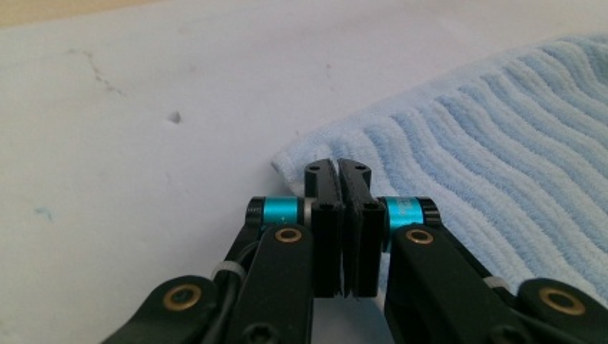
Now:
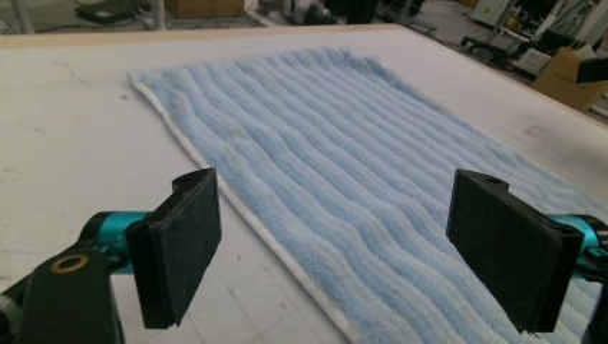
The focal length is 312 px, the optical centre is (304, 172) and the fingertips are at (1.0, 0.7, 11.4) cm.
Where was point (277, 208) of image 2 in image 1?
out of view
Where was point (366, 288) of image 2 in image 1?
out of view
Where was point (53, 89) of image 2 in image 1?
[69, 110]
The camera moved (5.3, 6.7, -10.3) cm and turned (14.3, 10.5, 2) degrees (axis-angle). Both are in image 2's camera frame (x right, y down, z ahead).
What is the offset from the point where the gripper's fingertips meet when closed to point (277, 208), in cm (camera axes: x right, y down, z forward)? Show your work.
Match in image 1: out of view, so can't triangulate
Depth by eye ≈ 18.2 cm
Right of the camera = (x - centre x) * depth / focal length = (277 - 304) * 18.2 / 312 = -1.6 cm
Down from the camera = (y - centre y) * depth / focal length = (208 - 172) * 18.2 / 312 = 2.1 cm
Offset = (right, down, depth) - fingertips = (-1.6, 2.1, 18.2) - (1.0, 0.7, 11.4) = (-2.6, 1.4, 6.8) cm
Between the fingers? no
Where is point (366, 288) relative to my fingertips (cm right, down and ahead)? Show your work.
Match in image 1: out of view, so can't triangulate
Depth by eye ≈ 15.6 cm
Right of the camera = (x - centre x) * depth / focal length = (366 - 304) * 15.6 / 312 = 3.1 cm
Down from the camera = (y - centre y) * depth / focal length = (288 - 172) * 15.6 / 312 = 5.8 cm
Offset = (right, down, depth) - fingertips = (3.1, 5.8, 15.6) - (1.0, 0.7, 11.4) = (2.1, 5.1, 4.2) cm
Between the fingers? no
